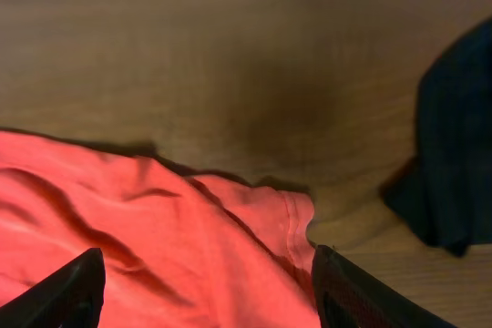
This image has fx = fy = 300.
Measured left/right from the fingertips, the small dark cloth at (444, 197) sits fifteen centimetres right.
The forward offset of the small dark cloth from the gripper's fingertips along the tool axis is nine centimetres.
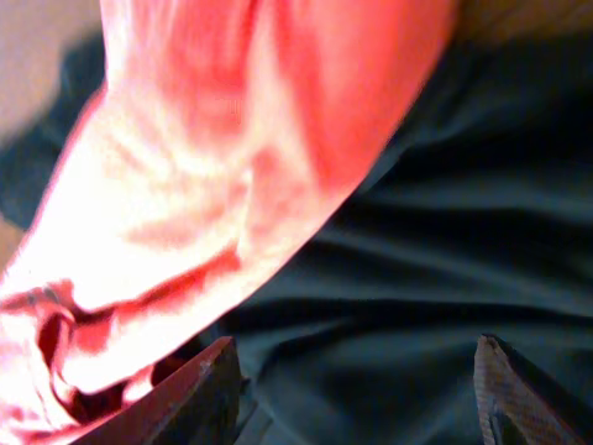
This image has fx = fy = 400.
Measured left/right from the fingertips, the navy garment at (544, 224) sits eight centimetres right.
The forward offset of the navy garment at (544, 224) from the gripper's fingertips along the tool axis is eight centimetres.
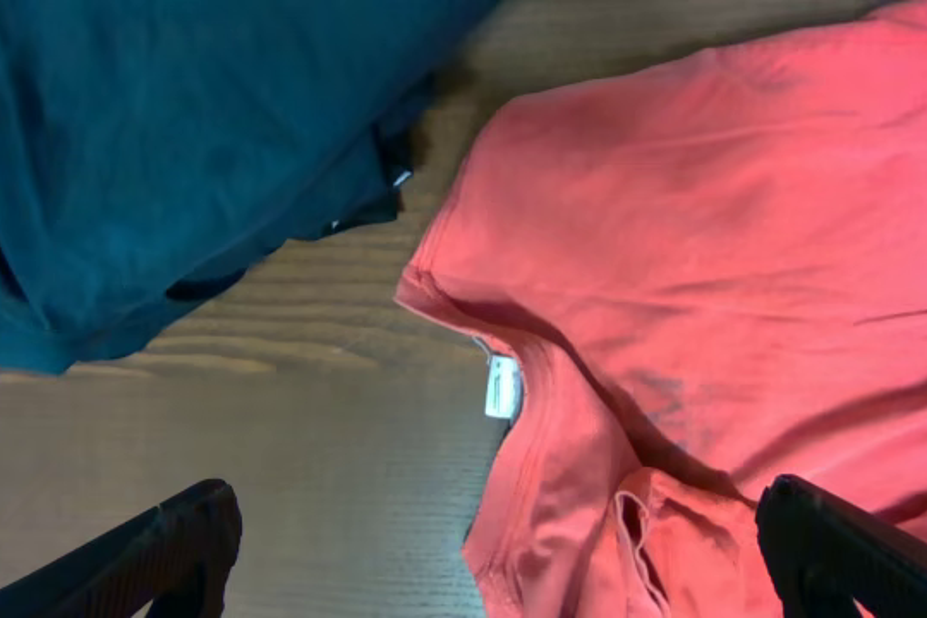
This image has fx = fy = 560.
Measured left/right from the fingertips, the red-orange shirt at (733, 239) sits twelve centimetres right.
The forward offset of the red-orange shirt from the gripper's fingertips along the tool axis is nineteen centimetres.
